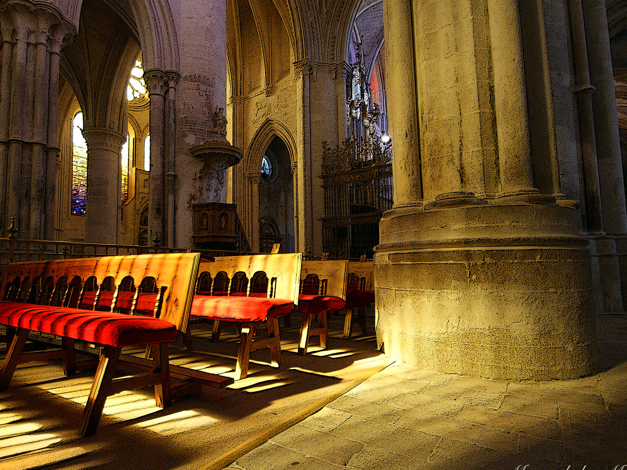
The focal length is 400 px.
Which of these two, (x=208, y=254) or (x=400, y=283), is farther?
(x=208, y=254)

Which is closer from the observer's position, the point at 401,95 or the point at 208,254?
the point at 401,95

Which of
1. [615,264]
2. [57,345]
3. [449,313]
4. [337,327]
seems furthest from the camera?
[615,264]

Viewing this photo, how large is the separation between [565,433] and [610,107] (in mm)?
7556

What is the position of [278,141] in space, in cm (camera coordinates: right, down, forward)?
(-193, -501, 2142)

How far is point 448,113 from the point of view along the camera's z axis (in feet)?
11.2

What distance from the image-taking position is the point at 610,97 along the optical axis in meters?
7.40

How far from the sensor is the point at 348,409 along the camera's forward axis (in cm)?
214

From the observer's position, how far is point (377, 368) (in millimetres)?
3049

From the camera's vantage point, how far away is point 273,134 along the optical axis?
17199 mm

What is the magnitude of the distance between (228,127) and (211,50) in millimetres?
8101

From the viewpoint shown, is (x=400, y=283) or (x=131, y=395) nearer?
(x=131, y=395)

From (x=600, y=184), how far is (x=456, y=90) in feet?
18.9

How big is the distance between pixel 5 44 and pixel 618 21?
15.3 meters

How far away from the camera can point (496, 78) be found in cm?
330

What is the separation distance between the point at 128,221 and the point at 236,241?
13.5 meters

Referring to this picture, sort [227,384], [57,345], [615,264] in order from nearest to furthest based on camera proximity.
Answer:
[227,384] → [57,345] → [615,264]

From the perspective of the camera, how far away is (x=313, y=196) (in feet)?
45.3

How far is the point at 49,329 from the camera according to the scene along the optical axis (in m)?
1.98

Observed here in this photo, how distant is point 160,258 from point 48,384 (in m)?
1.23

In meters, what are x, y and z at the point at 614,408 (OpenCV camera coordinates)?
(1.56, 0.91, 2.21)

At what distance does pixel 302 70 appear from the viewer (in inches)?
565

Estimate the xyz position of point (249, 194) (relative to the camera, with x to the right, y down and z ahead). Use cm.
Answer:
(-284, -180, 1743)
